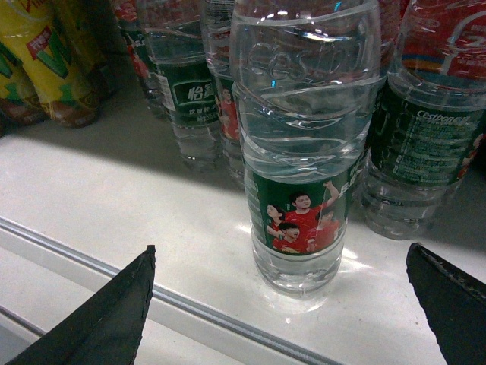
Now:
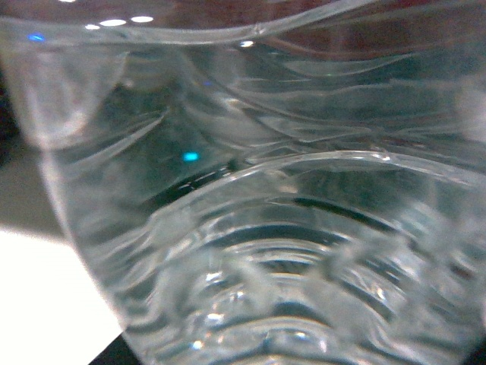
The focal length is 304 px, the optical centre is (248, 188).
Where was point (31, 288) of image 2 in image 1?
[117, 198]
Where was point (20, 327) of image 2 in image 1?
[112, 218]
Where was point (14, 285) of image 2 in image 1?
[106, 195]
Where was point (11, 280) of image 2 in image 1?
[103, 192]
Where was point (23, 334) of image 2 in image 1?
[114, 222]
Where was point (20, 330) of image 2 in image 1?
[112, 220]
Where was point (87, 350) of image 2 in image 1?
[155, 234]
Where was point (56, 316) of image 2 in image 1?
[134, 215]
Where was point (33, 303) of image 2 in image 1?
[119, 206]
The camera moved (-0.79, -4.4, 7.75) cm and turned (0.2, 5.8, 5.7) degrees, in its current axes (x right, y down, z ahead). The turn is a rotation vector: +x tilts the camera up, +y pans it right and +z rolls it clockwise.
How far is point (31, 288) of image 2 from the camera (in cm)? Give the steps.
Match in image 1: (117, 198)
Lens distortion: small
With the camera's turn undone = (117, 198) rotated by (-0.2, -5.8, -5.7) degrees = (81, 215)
Parallax in y = 215 - 288 = -73 px
Pixels from centre = 215 - 188 = 27 px
Depth = (focal length · move down - pixels from centre · move ahead) / parallax = (304 · (-4.4) - 27 · 7.75) / (-73) = (-1337.6 - 209.25) / (-73) = -1546.85 / (-73) = 21.2 cm
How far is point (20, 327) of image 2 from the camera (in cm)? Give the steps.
Match in image 1: (112, 218)
Lens distortion: small
With the camera's turn undone = (112, 218) rotated by (-0.2, -5.8, -5.7) degrees = (77, 236)
Parallax in y = 236 - 327 = -91 px
Pixels from centre = 236 - 188 = 48 px
Depth = (focal length · move down - pixels from centre · move ahead) / parallax = (304 · (-4.4) - 48 · 7.75) / (-91) = (-1337.6 - 372) / (-91) = -1709.6 / (-91) = 18.8 cm
